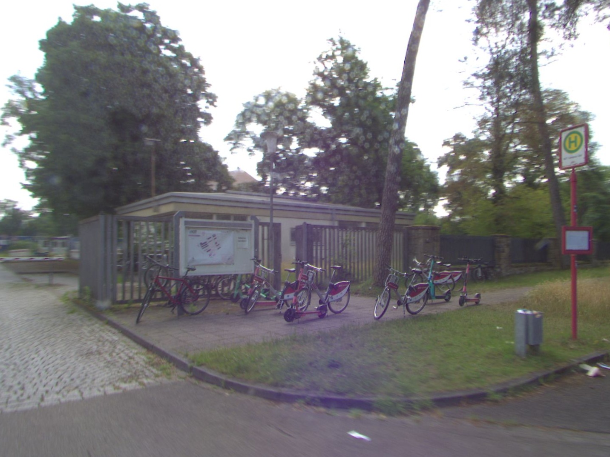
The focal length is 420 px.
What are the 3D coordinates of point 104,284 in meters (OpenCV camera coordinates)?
(-4.78, 1.30, 10.04)

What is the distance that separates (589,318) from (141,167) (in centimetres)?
2899

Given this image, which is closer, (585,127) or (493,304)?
(585,127)

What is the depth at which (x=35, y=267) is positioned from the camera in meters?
32.6

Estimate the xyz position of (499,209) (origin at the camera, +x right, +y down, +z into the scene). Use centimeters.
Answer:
(1135, -103, 2414)

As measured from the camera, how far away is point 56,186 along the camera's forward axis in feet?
91.6

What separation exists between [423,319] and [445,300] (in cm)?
352

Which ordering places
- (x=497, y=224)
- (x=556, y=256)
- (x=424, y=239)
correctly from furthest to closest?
(x=497, y=224), (x=556, y=256), (x=424, y=239)

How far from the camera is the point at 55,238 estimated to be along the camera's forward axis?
65900mm

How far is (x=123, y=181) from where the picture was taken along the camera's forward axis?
1065 inches

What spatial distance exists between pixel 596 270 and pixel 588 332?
22.3 meters

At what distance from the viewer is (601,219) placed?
247 feet

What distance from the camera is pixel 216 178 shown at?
34.2 metres

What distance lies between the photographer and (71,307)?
34.3ft

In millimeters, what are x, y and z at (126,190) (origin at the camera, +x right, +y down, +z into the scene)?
(-13441, -2729, 31909)

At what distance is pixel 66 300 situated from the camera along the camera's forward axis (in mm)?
11872

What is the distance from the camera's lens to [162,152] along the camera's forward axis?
28.3m

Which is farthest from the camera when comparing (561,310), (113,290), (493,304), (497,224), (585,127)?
(497,224)

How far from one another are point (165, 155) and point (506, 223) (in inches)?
946

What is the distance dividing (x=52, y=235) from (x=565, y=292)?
71.5 metres

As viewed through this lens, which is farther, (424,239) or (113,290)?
(424,239)

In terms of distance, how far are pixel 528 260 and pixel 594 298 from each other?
1381cm

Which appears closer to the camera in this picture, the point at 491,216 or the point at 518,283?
the point at 518,283
